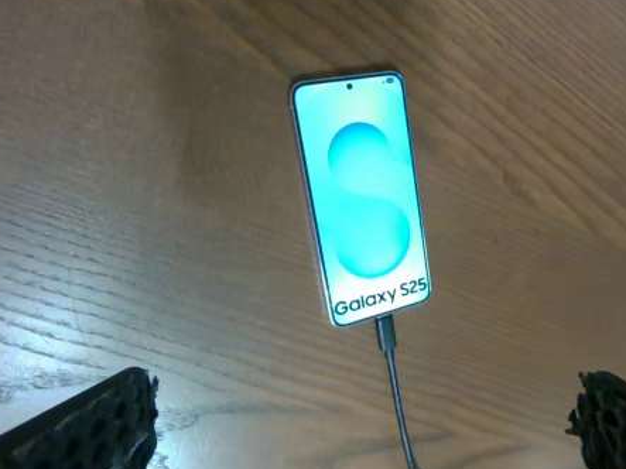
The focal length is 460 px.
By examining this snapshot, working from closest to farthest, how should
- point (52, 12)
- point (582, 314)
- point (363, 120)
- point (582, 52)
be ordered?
point (52, 12) → point (363, 120) → point (582, 52) → point (582, 314)

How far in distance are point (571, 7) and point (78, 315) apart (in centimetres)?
37.1

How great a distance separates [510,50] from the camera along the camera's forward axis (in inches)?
11.79

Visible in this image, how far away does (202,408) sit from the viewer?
269 millimetres

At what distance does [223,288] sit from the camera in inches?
10.36

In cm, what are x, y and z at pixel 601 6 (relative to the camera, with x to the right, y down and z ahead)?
(21.4, -17.1, 31.8)

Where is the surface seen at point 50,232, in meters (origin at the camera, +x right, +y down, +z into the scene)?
(-0.125, -0.001, 0.235)

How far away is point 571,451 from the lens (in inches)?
14.54

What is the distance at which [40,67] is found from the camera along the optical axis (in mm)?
225

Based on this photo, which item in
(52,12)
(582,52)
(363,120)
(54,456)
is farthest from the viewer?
(582,52)

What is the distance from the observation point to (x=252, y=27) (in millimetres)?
249

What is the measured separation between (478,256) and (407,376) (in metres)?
0.097

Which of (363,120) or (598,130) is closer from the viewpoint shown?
(363,120)

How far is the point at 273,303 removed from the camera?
27.3 centimetres

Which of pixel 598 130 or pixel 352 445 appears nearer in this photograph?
pixel 352 445

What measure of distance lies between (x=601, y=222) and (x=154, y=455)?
1.165ft

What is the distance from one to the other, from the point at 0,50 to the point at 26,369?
0.150 m

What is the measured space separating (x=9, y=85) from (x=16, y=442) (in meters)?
0.204

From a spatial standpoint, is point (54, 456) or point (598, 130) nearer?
point (54, 456)

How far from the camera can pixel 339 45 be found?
10.41 inches

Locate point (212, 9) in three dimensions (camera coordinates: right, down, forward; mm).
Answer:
(-51, -116, 243)

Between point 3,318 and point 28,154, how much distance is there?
0.259 ft

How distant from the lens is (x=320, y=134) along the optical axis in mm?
260
